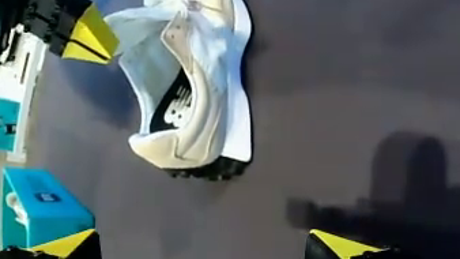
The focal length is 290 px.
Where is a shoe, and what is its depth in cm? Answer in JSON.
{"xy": [184, 44], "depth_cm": 27.0}
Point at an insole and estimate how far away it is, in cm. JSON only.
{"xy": [174, 107], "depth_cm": 30.4}
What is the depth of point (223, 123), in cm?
28.7
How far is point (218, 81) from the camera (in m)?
0.282
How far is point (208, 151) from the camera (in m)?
0.280
